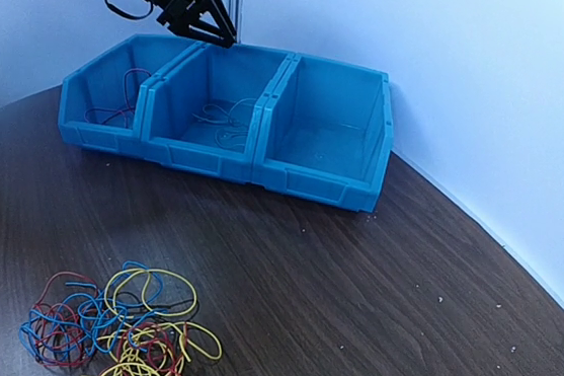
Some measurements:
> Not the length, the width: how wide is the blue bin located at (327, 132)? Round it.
Around 15 centimeters.
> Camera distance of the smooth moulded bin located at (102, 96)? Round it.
Around 49 centimeters.
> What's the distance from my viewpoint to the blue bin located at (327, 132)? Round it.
Around 56 centimeters.
